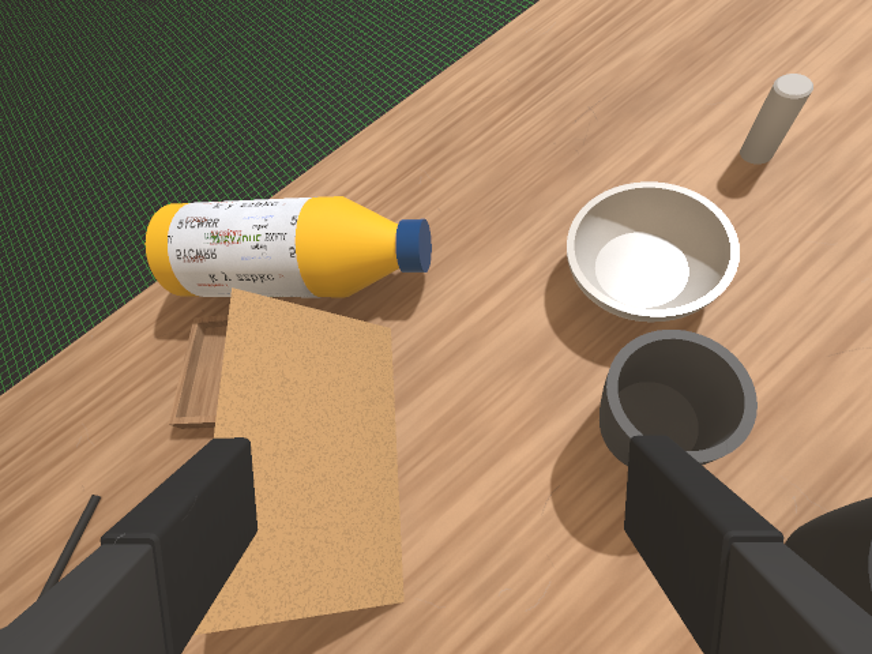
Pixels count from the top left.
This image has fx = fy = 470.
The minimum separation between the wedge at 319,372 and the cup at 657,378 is 10 centimetres.
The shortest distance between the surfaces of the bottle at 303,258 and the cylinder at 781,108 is 19 centimetres.
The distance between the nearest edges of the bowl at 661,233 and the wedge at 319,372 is 11 centimetres.
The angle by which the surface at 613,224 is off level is 48°.
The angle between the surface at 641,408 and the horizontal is 0°.
